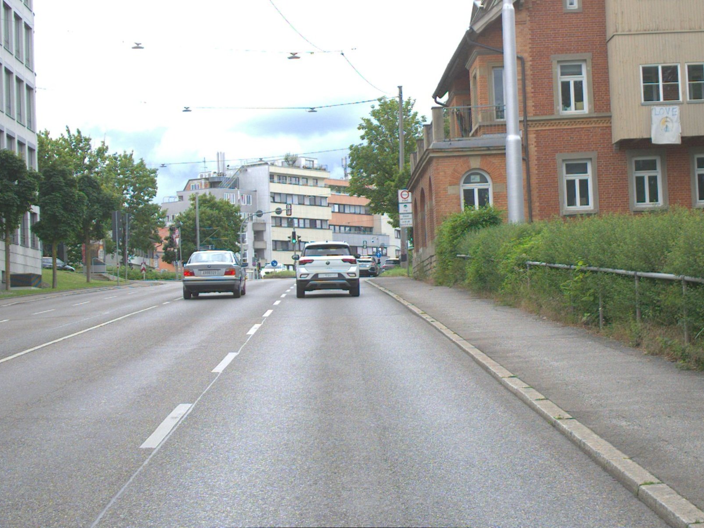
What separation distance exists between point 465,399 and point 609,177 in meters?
37.2

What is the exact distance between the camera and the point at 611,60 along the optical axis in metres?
50.7

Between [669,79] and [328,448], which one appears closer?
[328,448]

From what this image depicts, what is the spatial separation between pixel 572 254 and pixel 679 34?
26.9 m

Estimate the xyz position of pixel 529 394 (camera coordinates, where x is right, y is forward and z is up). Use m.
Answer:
(1.66, 14.17, -1.22)

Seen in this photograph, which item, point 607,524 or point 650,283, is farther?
point 650,283

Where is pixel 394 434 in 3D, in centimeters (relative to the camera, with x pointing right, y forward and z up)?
(33, 1182, -133)

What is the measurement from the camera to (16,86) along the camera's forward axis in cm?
7638

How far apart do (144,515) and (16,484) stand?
1.52 metres

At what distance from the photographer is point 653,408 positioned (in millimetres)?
12448

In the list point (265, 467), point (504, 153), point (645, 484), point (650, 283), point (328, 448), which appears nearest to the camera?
point (645, 484)

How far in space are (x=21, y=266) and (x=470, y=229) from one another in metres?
27.8

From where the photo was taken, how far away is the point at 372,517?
8.31 m

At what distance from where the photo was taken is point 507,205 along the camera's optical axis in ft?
143

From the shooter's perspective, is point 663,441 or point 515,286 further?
point 515,286

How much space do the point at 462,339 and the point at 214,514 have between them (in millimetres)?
13678

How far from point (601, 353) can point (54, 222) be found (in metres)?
61.1

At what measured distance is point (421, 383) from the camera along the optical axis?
51.8ft

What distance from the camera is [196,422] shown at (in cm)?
1265

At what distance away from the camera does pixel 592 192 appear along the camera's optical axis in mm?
50634

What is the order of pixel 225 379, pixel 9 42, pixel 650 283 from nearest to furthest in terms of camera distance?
pixel 225 379 < pixel 650 283 < pixel 9 42

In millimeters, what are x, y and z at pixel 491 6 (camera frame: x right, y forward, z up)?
(5763, 62275, 10561)

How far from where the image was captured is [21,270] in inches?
2567
